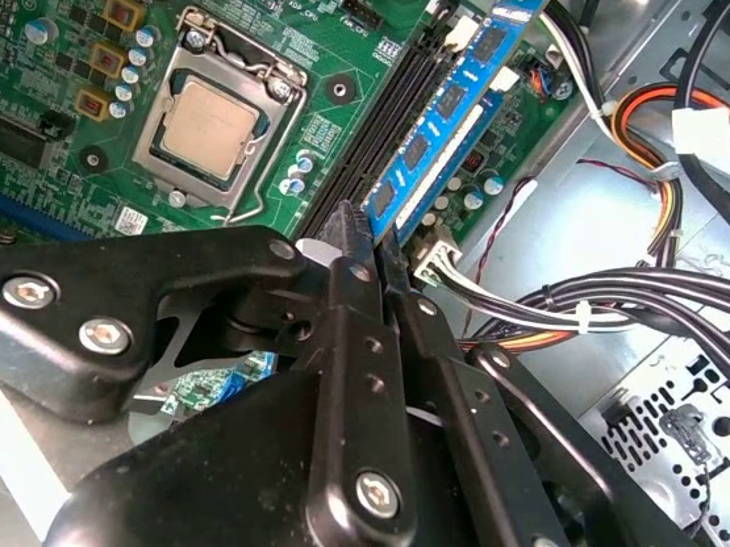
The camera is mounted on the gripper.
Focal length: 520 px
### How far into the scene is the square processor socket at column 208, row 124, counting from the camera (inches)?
7.9

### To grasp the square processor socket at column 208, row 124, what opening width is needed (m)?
0.032

